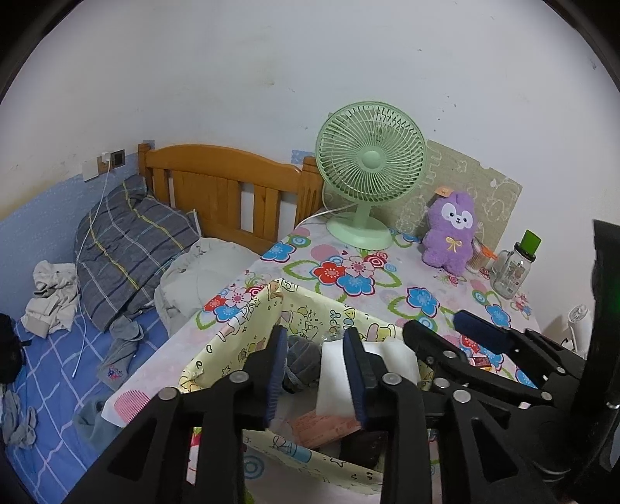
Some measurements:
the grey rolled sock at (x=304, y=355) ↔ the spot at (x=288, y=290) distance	0.073 m.
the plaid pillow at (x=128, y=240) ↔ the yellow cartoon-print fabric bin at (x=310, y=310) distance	0.787 m.
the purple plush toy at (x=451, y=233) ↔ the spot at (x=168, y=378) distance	0.618 m.
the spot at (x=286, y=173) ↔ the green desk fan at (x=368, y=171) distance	0.340 m.
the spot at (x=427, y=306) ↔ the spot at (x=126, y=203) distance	1.133 m.
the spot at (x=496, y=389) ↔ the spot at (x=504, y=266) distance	0.577 m.
